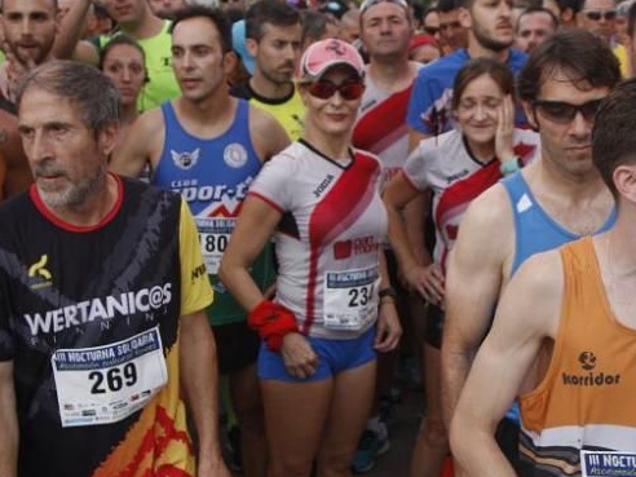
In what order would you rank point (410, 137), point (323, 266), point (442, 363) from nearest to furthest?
1. point (442, 363)
2. point (323, 266)
3. point (410, 137)

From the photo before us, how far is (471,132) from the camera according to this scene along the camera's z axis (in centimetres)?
388

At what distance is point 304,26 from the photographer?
5.65m

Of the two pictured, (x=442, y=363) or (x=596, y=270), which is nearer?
(x=596, y=270)

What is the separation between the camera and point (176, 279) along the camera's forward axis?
286cm

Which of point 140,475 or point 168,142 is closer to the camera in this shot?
point 140,475

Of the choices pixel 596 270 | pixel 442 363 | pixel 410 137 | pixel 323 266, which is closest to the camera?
pixel 596 270

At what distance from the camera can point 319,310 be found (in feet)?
12.0

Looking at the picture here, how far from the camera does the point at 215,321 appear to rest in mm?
4117

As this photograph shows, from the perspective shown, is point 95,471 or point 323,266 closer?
point 95,471

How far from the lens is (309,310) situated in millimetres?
3663

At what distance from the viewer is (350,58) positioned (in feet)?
12.1

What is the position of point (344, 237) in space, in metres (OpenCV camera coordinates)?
(0.09, 0.00, 3.70)

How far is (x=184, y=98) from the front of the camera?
4.20 meters

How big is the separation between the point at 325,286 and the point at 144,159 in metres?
0.96

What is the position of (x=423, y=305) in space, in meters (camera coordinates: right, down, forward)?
(0.47, 0.30, 4.83)

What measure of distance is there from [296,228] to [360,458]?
5.71ft

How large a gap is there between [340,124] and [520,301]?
167 centimetres

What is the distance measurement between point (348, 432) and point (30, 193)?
1.53 metres

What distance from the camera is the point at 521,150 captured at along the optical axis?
3.95 meters

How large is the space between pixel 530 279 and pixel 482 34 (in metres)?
3.26

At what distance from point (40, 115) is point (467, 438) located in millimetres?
1265

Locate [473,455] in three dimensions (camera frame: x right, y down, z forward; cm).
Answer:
(32, 45, 219)
